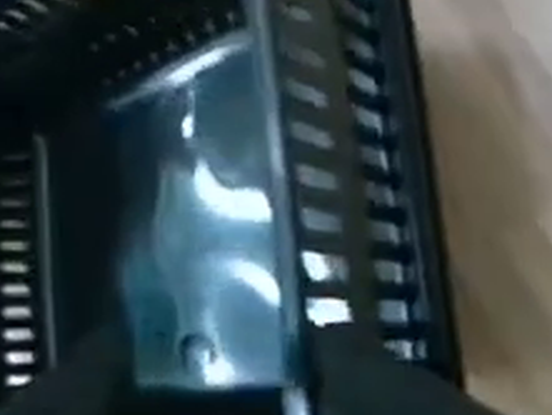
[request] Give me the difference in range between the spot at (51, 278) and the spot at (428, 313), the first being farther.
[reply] 0.096m
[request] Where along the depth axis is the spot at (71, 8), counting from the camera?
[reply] 0.188m
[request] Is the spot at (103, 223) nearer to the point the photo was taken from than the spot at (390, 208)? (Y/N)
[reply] N
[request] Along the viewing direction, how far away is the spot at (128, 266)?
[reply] 0.222m
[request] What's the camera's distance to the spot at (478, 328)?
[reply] 0.201m
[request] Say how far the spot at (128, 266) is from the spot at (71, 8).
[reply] 0.072m
